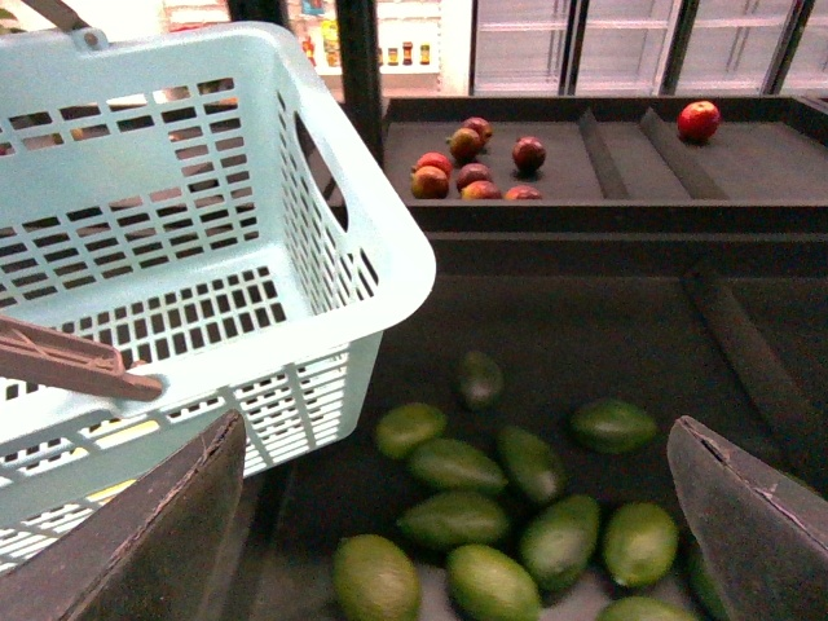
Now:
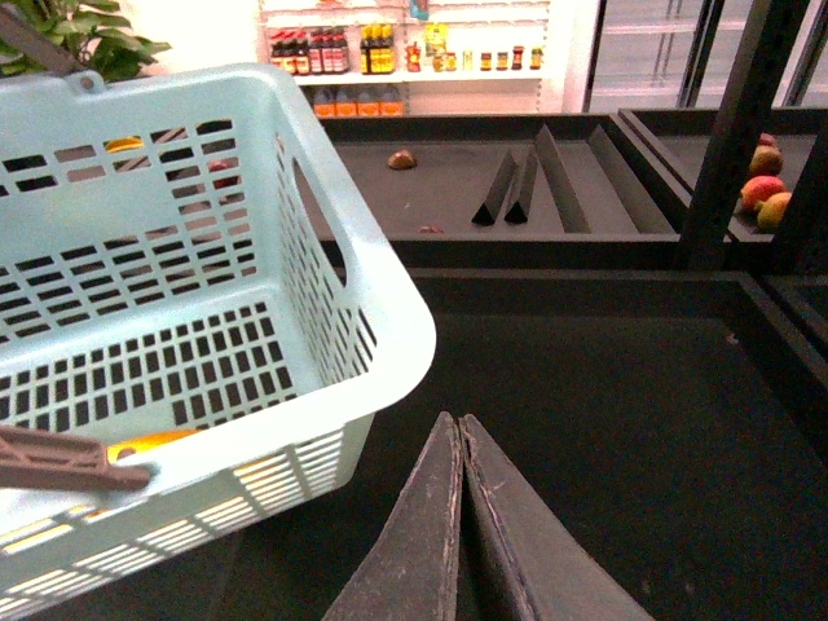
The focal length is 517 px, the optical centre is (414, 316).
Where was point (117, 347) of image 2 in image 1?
[122, 310]
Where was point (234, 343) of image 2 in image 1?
[238, 305]
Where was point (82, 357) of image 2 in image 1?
[88, 320]
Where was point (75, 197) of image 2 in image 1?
[80, 156]
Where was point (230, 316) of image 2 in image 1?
[234, 279]
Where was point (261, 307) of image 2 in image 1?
[264, 271]
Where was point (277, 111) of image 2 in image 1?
[278, 69]
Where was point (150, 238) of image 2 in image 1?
[154, 200]
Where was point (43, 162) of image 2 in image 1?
[48, 119]
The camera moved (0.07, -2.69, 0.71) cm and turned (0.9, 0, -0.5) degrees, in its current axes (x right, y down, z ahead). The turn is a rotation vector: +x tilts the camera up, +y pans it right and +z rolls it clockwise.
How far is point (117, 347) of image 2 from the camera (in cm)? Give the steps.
Match in image 1: (122, 310)
Lens distortion: small
Corrected for the turn = (122, 310) rotated by (-0.9, 0, 0.5) degrees = (122, 316)
Parallax in y = 316 - 347 = -31 px
Pixels from centre = 316 - 316 = 0 px
Depth = (focal length * move down - pixels from centre * move ahead) / parallax = (517 * (-2.69) - 0 * 0.71) / (-31) = (-1390.73 - 0) / (-31) = -1390.73 / (-31) = 44.9 cm
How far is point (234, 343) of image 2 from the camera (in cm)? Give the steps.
Match in image 1: (238, 305)
Lens distortion: small
Corrected for the turn = (238, 305) rotated by (-0.9, 0, 0.5) degrees = (238, 312)
Parallax in y = 312 - 343 = -31 px
Pixels from centre = 312 - 316 = -4 px
Depth = (focal length * move down - pixels from centre * move ahead) / parallax = (517 * (-2.69) - (-4) * 0.71) / (-31) = (-1390.73 - (-2.84)) / (-31) = -1387.89 / (-31) = 44.8 cm
